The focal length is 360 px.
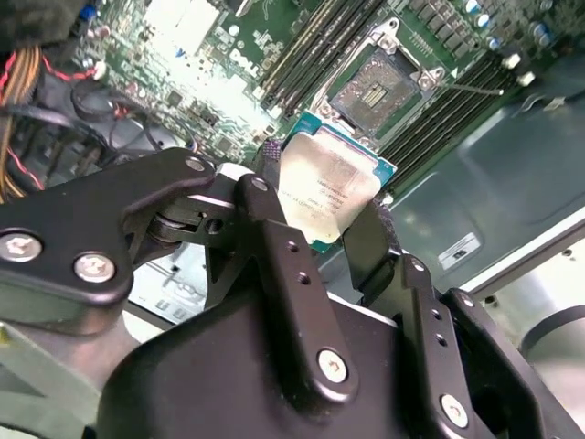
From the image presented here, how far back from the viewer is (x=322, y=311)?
0.240 feet

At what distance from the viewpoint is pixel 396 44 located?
0.926 feet

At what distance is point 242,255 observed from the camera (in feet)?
0.303

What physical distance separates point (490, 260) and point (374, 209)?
13.0cm

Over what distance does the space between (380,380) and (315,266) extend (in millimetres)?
28

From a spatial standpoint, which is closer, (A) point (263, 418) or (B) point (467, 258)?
(A) point (263, 418)

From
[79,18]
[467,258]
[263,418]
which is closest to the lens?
[263,418]

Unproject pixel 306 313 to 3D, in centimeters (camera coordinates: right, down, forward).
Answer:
(0.3, 1.8, 7.0)

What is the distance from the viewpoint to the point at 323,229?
0.157 metres

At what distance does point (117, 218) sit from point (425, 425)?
0.233 feet

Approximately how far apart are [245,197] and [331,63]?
231 millimetres

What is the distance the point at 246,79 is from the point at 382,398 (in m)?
0.287

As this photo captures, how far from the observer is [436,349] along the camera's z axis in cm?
8.1

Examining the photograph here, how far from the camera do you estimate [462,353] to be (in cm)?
10.2

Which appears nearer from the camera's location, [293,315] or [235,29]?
[293,315]

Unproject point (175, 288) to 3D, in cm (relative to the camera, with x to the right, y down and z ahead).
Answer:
(-10.5, 6.5, 33.2)

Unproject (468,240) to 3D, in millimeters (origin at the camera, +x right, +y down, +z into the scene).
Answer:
(127, 16, 259)

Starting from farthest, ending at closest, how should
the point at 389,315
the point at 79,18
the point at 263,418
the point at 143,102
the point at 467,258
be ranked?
the point at 143,102 → the point at 79,18 → the point at 467,258 → the point at 389,315 → the point at 263,418

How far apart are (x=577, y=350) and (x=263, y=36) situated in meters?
0.391

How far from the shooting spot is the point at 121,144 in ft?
1.084

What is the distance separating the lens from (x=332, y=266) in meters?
0.392

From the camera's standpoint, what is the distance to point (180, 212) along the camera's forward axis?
100 millimetres

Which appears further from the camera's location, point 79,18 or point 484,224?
point 79,18
